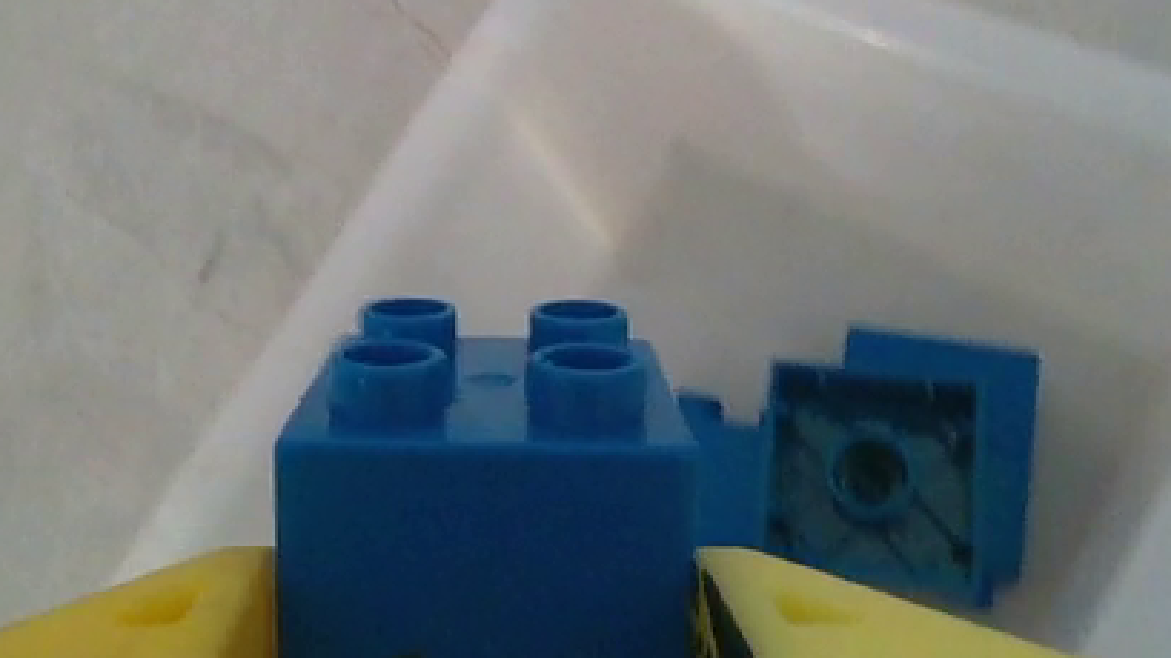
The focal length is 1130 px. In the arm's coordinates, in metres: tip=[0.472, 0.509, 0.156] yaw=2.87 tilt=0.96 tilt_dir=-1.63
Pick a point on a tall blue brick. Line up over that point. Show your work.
Tall blue brick: at (482, 493)
Where the gripper would land: (482, 608)
Gap right in the image ≈ 0.004 m
Gap up in the image ≈ 0.006 m
Image right, in the arm's axes = (cos(yaw), sin(yaw)) = (cos(2.87), sin(2.87)) = (-0.963, 0.268)
Image up, in the arm's axes = (-sin(yaw), cos(yaw)) = (-0.268, -0.963)
Move = gap right × image right + gap up × image up = 0.004 × (-0.963, 0.268) + 0.006 × (-0.268, -0.963) = (-0.005, -0.005) m
New position = tip + move = (0.472, 0.509) + (-0.005, -0.005) = (0.467, 0.504) m
Length of the move = √((-0.005)² + (-0.005)²) = 0.007 m
Lined up already (within 0.02 m)? 0.007 < 0.02, so yes
